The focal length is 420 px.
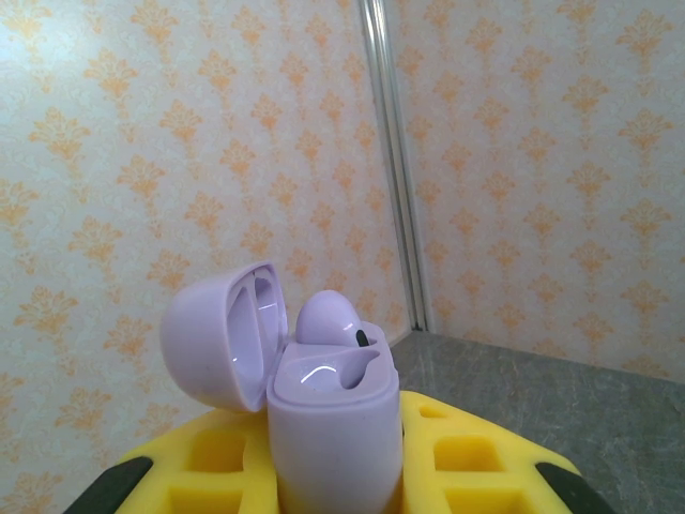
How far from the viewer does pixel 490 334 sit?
2.744ft

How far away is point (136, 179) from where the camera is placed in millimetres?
520

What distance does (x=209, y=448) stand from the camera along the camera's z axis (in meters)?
0.069

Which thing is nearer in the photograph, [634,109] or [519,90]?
[634,109]

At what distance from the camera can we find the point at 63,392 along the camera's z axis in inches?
18.68

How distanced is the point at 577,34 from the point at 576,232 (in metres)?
0.289

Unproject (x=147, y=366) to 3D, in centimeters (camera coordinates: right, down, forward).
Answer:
(-24.5, 14.0, 53.9)

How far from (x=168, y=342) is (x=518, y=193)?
0.741m

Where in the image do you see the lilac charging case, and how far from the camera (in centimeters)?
[334,428], 5.5 centimeters

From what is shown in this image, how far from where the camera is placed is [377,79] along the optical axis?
80.4 cm

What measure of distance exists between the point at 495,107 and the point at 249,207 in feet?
1.426

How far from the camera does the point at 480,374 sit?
0.685 m

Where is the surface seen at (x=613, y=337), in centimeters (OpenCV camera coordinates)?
(44.9, 13.0, 67.7)

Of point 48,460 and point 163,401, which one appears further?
point 163,401

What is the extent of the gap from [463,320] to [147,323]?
60.7 centimetres

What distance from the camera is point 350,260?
2.607 ft

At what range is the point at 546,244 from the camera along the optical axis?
70.7 cm
